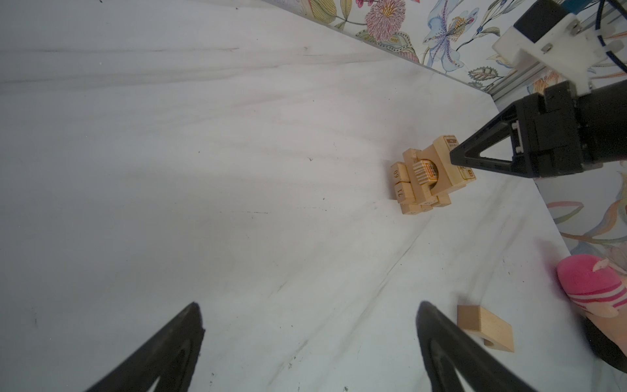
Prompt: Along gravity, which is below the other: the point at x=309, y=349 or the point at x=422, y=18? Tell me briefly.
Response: It's the point at x=309, y=349.

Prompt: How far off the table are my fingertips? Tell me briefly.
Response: I'd estimate 12.8 cm.

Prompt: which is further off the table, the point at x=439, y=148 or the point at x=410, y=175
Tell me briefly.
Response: The point at x=439, y=148 is higher.

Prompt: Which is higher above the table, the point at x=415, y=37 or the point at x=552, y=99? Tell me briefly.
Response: It's the point at x=552, y=99.

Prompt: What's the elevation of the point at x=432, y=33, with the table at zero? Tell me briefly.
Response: It's 4.0 cm up.

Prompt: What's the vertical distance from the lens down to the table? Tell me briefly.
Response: It's 22.6 cm up.

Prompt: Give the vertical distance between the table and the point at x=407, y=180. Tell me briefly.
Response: It's 3.0 cm up.

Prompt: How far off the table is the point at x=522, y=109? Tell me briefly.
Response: Its height is 16.6 cm.

